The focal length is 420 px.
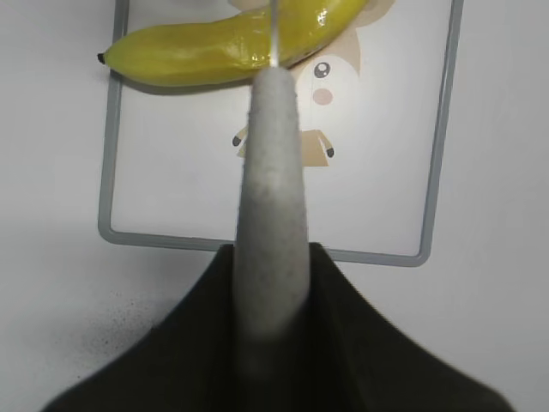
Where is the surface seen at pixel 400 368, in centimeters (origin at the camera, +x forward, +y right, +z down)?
(6.5, 1.9, 2.7)

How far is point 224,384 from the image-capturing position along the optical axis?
82 mm

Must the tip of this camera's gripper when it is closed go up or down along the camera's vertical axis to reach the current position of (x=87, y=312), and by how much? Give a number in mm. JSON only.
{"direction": "down", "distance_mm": 56}

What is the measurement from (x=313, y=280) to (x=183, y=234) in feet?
0.647

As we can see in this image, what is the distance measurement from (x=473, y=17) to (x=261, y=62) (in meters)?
0.153

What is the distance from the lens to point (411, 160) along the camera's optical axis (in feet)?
0.952

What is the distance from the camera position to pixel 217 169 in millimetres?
279

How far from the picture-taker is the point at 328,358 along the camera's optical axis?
0.248 feet

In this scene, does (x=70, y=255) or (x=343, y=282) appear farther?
(x=70, y=255)

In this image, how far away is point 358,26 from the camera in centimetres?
27.9

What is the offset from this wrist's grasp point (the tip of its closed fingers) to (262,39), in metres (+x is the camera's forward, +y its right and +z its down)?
(0.123, -0.007, -0.112)

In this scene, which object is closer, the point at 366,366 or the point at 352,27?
the point at 366,366

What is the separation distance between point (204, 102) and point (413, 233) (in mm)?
169

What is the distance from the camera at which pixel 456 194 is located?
0.299 meters

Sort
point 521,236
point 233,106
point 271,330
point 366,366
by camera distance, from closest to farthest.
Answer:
point 366,366 < point 271,330 < point 233,106 < point 521,236

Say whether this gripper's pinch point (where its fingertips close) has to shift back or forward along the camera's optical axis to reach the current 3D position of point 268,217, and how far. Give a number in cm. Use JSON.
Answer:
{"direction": "back", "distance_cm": 2.3}

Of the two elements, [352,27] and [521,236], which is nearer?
[352,27]

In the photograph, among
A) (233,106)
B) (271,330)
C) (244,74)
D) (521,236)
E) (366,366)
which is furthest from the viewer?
(521,236)

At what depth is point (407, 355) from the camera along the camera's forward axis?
6.9 centimetres

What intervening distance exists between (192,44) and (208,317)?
0.637 ft

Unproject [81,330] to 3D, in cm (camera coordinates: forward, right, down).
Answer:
(28.4, -13.1, 9.4)

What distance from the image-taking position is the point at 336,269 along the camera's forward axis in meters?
0.100

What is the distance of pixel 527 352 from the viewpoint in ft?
1.030

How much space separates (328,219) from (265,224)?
0.195m

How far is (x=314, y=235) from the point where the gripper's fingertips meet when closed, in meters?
0.170

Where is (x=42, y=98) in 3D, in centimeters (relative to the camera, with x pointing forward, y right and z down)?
(26.9, -14.8, -5.8)

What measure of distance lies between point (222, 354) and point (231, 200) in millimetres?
205
